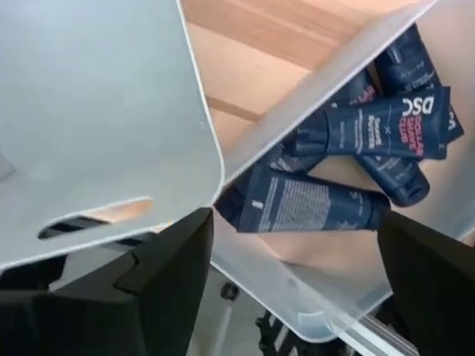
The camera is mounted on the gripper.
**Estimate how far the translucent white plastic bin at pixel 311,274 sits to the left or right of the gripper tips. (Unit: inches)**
1.1 to the right

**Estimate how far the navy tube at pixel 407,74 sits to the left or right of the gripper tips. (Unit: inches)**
2.9 to the right

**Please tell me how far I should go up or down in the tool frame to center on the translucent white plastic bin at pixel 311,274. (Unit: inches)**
4.8 down

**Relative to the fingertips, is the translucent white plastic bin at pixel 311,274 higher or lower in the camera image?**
lower

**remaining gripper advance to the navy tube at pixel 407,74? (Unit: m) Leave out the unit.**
0.117

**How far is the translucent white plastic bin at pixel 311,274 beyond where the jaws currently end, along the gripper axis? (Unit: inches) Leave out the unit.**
5.2

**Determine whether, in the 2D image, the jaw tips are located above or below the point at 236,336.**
above

